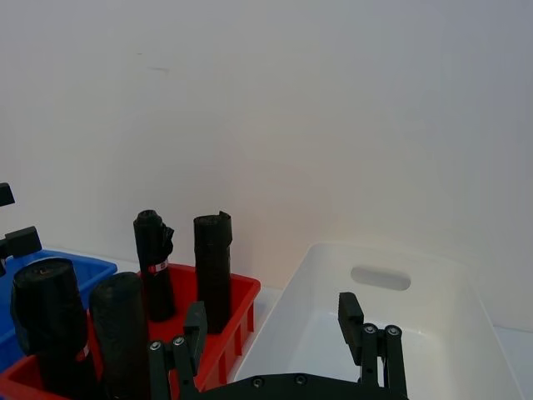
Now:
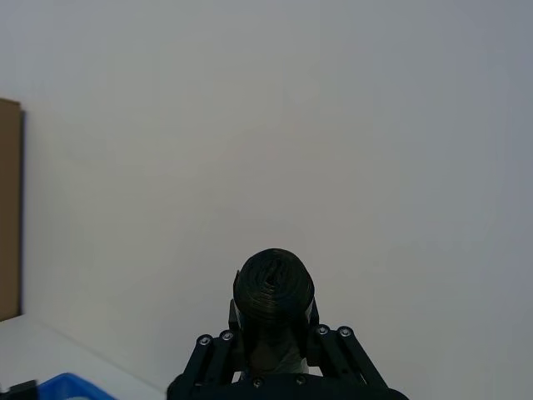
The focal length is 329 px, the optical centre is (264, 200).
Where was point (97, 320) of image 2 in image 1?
[51, 213]
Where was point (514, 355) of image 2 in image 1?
[410, 135]
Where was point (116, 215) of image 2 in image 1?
[43, 99]
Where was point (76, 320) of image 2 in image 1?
[27, 220]
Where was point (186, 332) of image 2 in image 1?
[142, 197]
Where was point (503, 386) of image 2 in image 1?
[403, 162]
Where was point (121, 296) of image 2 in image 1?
[69, 182]
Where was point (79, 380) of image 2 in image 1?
[48, 251]
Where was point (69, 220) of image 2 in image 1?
out of view
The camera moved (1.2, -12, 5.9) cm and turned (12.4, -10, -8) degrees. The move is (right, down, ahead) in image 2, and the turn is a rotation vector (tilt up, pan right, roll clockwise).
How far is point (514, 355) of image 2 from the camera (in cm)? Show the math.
In image 1: (410, 135)
Lens distortion: small
With the camera's turn undone = (410, 135) rotated by (-12.4, 10, 8) degrees = (486, 231)
Shift in y = 231 - 355 = -124 px
Pixels from centre = 231 - 200 = 31 px
Depth = (focal length * move down - pixels from centre * move ahead) / shift = (329 * (-12) - 31 * 5.9) / (-124) = (-3948 - 182.9) / (-124) = -4130.9 / (-124) = 33.3 cm
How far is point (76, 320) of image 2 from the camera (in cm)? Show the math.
In image 1: (27, 220)
Lens distortion: small
With the camera's turn undone = (27, 220) rotated by (-12.4, 10, 8) degrees = (95, 260)
Shift in y = 260 - 320 = -60 px
Pixels from centre = 260 - 200 = 60 px
Depth = (focal length * move down - pixels from centre * move ahead) / shift = (329 * (-12) - 60 * 5.9) / (-60) = (-3948 - 354) / (-60) = -4302 / (-60) = 71.7 cm
